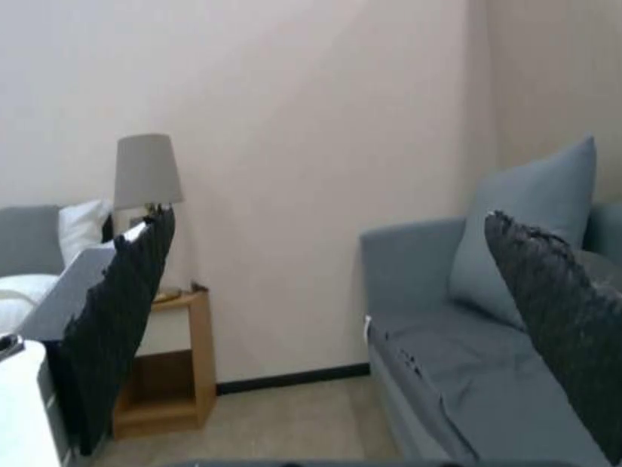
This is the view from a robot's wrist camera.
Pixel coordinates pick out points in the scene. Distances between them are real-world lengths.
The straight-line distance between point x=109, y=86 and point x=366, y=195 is 144.2 cm.
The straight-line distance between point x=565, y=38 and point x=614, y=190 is 48.2 cm.
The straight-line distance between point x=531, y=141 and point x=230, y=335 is 164.6 cm.
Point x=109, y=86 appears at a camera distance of 189.7 cm.
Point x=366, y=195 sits 197.1 cm from the camera.
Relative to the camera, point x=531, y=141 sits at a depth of 171.4 cm.
